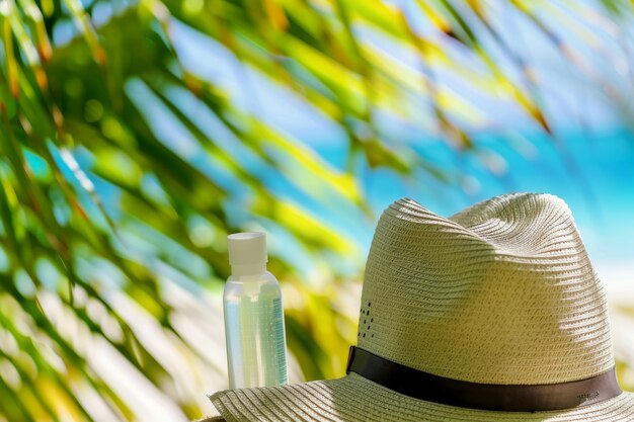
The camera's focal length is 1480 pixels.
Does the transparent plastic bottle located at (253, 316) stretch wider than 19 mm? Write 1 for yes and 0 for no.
1
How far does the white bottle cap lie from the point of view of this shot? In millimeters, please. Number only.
1044
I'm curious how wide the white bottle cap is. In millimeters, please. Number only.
27
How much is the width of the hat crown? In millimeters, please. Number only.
165
